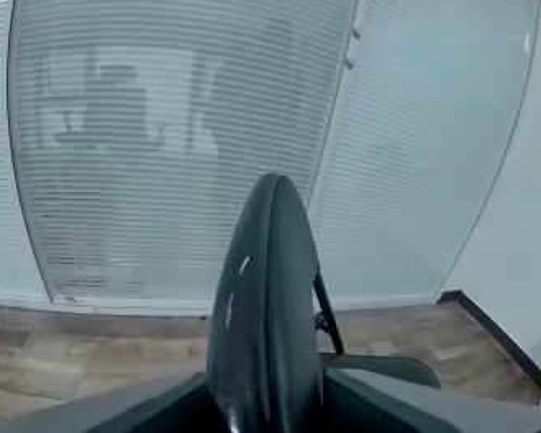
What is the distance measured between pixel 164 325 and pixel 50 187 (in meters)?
0.740

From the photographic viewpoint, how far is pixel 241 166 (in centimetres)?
88.9

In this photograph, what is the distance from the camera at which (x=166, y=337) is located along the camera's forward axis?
0.949 meters

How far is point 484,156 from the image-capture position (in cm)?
114.1

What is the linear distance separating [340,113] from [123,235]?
93.2 centimetres

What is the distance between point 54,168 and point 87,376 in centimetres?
77.7

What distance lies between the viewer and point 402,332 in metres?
1.177

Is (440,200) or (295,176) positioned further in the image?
(440,200)

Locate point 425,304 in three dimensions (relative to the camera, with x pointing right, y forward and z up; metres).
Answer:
(1.064, 1.456, -0.572)

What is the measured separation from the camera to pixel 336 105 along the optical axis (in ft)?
2.832

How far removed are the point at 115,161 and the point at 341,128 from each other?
81.1 cm

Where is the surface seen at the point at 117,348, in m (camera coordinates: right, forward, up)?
(-0.640, 0.834, -0.526)

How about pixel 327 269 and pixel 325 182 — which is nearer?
pixel 325 182

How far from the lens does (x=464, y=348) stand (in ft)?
3.647

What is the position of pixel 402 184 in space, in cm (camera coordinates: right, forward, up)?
(60.2, 106.8, 15.9)

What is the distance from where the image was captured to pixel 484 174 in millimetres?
1195

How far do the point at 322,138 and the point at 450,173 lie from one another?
755 millimetres

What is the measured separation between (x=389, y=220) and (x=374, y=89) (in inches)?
23.27

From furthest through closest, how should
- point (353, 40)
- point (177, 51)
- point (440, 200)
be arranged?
point (440, 200) → point (353, 40) → point (177, 51)

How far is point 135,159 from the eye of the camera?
79.4cm

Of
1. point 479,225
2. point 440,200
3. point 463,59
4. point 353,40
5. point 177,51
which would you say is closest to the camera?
point 177,51

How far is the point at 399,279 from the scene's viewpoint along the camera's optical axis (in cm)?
132.3
